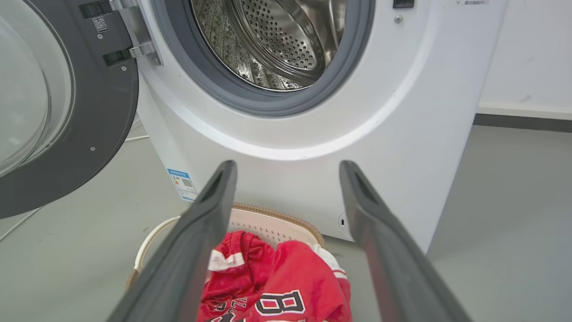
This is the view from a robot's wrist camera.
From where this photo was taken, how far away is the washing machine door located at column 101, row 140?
Depth: 45.3 cm.
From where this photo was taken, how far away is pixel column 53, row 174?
Depth: 42.9 cm.
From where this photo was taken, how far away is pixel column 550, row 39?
Depth: 69.0 cm.
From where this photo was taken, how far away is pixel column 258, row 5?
Depth: 70.4 cm.
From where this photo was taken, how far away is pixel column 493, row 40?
Depth: 26.3 cm.
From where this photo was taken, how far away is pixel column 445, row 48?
Depth: 28.3 cm.
